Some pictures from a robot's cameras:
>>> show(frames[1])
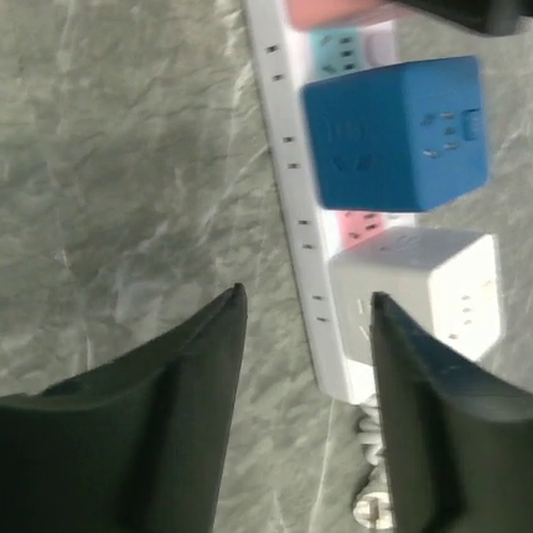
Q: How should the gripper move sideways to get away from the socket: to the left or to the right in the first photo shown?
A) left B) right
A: A
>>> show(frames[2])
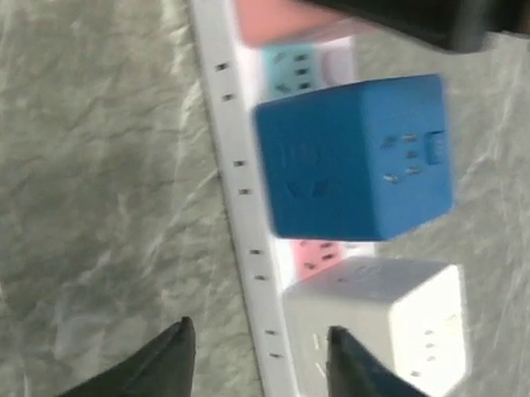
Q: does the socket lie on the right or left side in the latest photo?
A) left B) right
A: B
